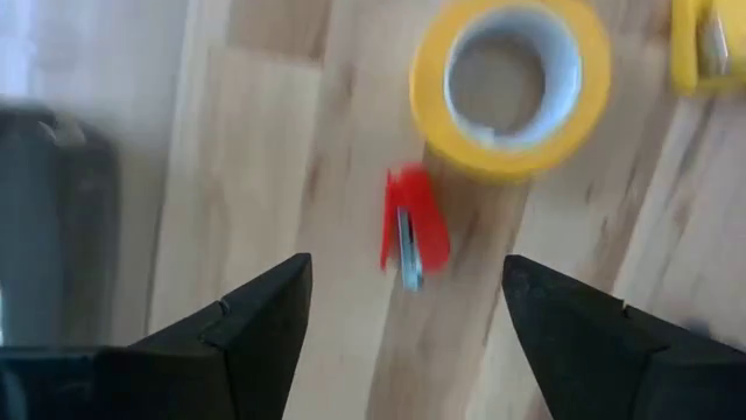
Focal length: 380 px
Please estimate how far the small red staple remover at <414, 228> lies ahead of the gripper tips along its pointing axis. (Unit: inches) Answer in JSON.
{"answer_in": 1.3}
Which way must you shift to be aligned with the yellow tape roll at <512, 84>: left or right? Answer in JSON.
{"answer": "right"}
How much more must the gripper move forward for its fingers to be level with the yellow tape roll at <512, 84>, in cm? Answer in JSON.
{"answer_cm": 5.3}
